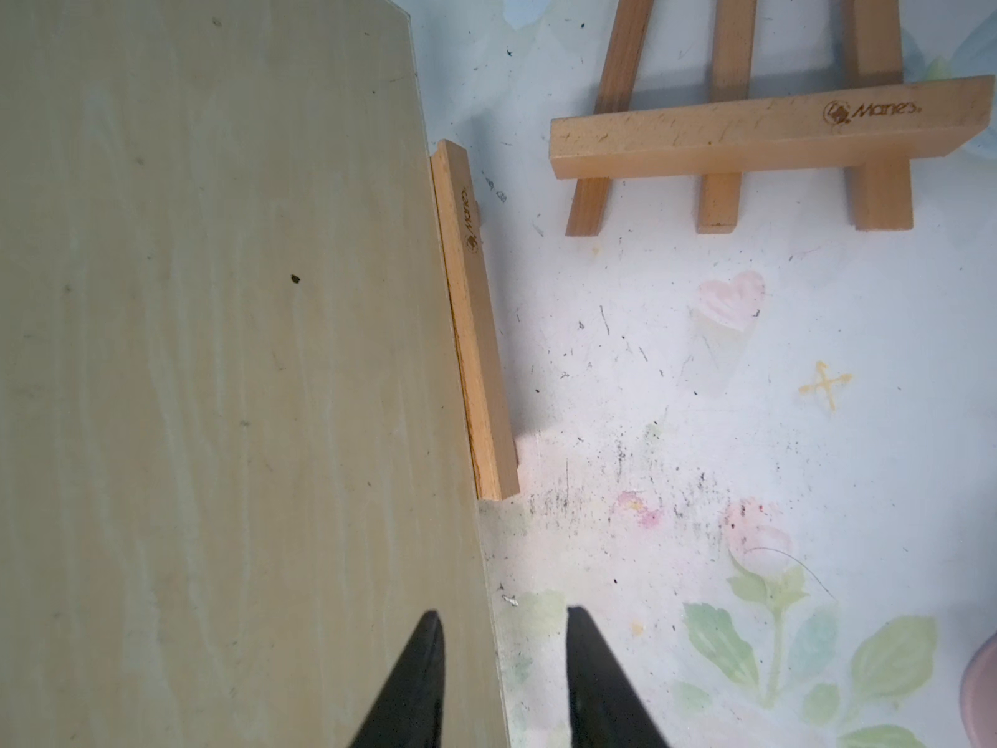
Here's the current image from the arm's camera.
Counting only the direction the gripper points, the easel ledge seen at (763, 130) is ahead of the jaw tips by 7 in.
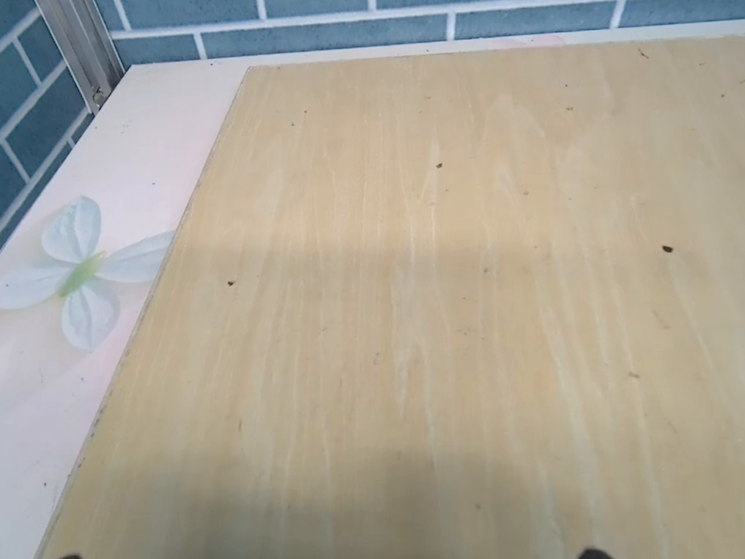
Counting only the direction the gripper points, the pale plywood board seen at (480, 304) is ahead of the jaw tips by 4 in.
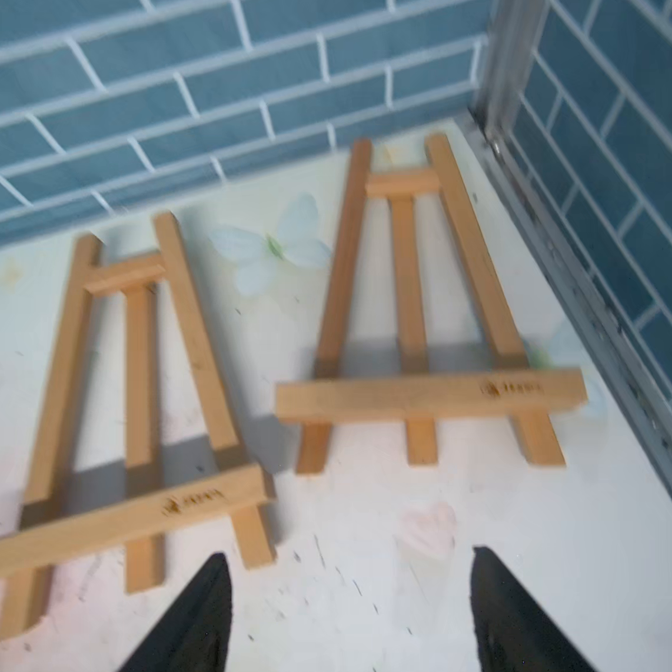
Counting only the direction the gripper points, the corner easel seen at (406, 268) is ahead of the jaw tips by 10 in.
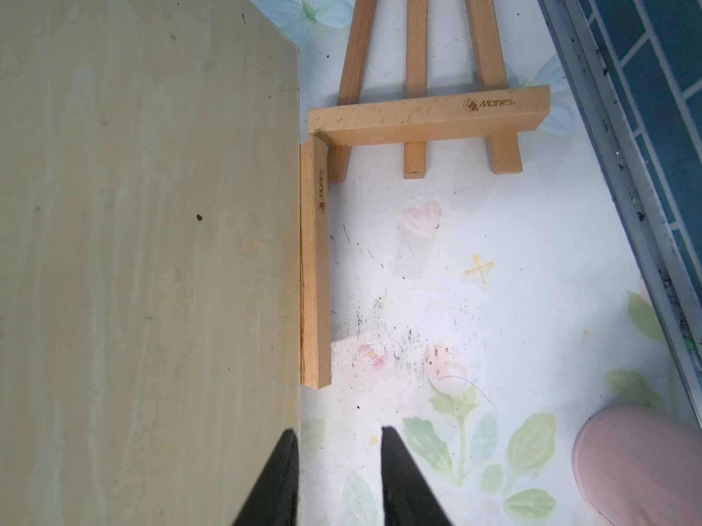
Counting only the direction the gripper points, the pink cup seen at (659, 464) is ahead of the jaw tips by 2 in.
